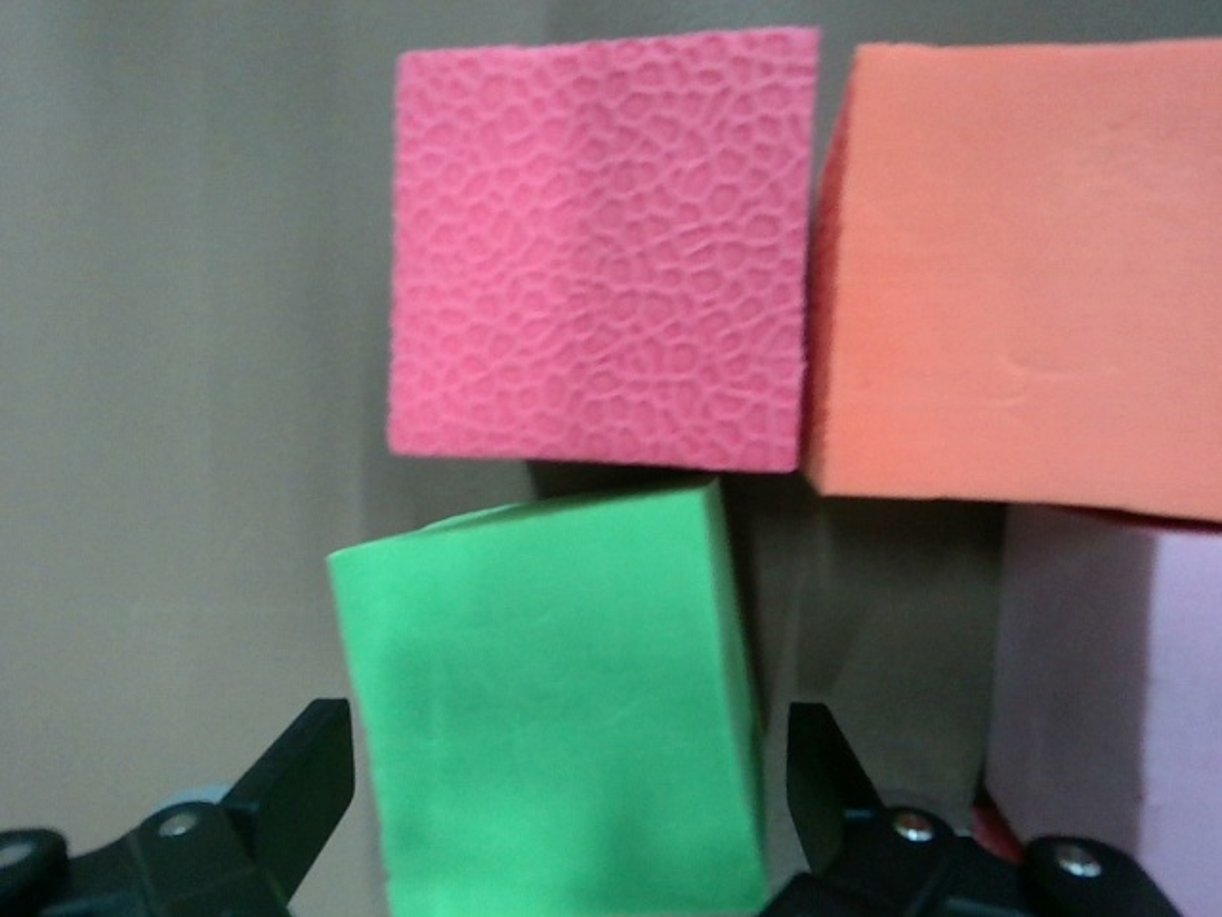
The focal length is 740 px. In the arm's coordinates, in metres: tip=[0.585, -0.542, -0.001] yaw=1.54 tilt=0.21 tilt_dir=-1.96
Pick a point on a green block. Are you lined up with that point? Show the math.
Green block: pixel (548, 660)
Where the gripper would land: (570, 746)
Offset right in the image ≈ 0.012 m (measured in the arm's xy plane; from this camera angle, the point appears left of the landing spot)
Offset up in the image ≈ 0.035 m
Image right, in the arm's axes = (cos(yaw), sin(yaw)) = (cos(1.54), sin(1.54)) = (0.031, 1.000)
Image up, in the arm's axes = (-sin(yaw), cos(yaw)) = (-1.000, 0.031)
Move = offset right · image right + offset up · image up = 0.012 · (0.031, 1.000) + 0.035 · (-1.000, 0.031) = (-0.035, 0.013) m
Target = tip + move = (0.585, -0.542) + (-0.035, 0.013) = (0.550, -0.529) m
Length of the move = √((-0.035)² + 0.013²) = 0.037 m
Lined up (within 0.02 m)? 0.037 ≥ 0.02, so no
